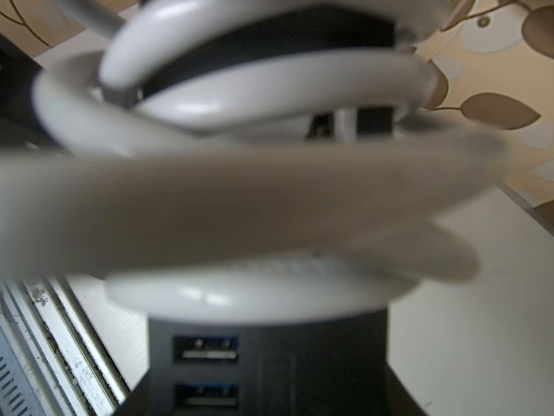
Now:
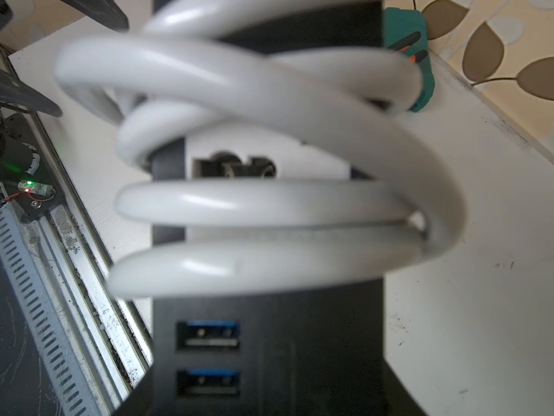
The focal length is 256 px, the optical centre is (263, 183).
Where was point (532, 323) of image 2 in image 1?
[483, 333]
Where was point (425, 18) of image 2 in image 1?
hidden
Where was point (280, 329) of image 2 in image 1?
moved
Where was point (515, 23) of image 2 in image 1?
[455, 62]
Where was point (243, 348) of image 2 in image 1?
moved
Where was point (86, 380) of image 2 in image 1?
out of view
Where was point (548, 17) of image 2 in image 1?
[481, 59]
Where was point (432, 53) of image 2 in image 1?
hidden
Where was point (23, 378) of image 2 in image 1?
out of view
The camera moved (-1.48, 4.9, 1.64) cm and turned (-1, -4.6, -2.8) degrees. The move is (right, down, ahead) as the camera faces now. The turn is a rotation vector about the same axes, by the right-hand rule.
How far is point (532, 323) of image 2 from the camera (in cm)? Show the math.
Same point in image 1: (483, 333)
Lens distortion: small, but non-square pixels can throw off triangulation
Depth by eye ~ 38.4 cm
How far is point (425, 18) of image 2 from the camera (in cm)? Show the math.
Same point in image 1: hidden, so can't triangulate
Depth by eye ~ 50.9 cm
